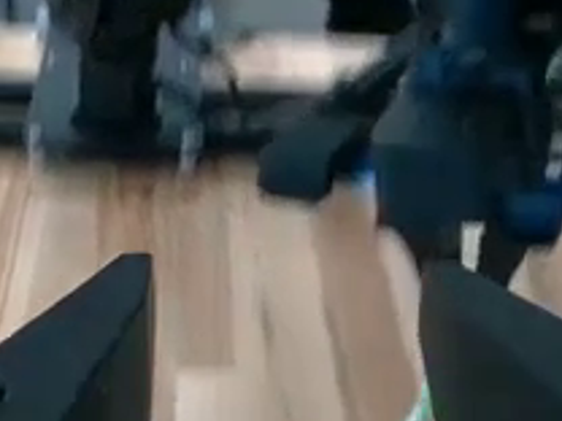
Estimate how far pixel [552, 327] lies from pixel [117, 4] in the physical scene. Round it. Say it as you would aloud.
fifty centimetres
how far away is pixel [336, 298] from pixel [282, 184]
Round it. Say it as you would aloud.
sixteen centimetres
In this picture, how far from the camera is pixel [228, 271]? Round it. Say it as you would aloud.
fifty-five centimetres
What's the depth to pixel [185, 309]? Round it. Say it as you would aloud.
fifty-two centimetres
how far pixel [185, 309] from pixel [360, 271]
Round it. Say it as you would aloud.
twelve centimetres
Would you say pixel [282, 184] or pixel [336, 298] is farther from the camera?
pixel [336, 298]
between pixel [117, 4] and pixel [552, 327] which is further from camera
pixel [117, 4]
Report the depth value at pixel [360, 271]. Round it. Say it as you would aloud.
fifty-six centimetres
